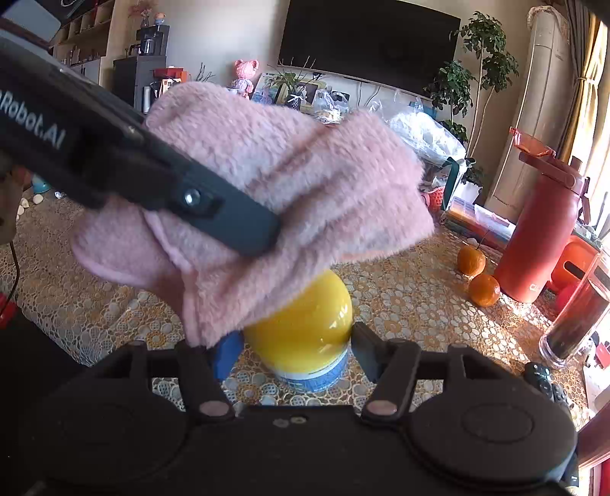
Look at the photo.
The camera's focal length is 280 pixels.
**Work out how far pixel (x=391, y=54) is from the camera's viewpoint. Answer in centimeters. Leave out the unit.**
139.8

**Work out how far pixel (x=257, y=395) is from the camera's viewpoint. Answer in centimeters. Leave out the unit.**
20.1

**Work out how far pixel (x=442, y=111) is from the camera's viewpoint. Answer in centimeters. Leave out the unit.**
147.9

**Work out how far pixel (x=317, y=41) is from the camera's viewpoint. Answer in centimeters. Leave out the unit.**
152.0

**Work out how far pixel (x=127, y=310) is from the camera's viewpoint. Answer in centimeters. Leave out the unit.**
23.8

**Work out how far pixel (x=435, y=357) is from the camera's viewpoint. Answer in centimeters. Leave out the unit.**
8.5

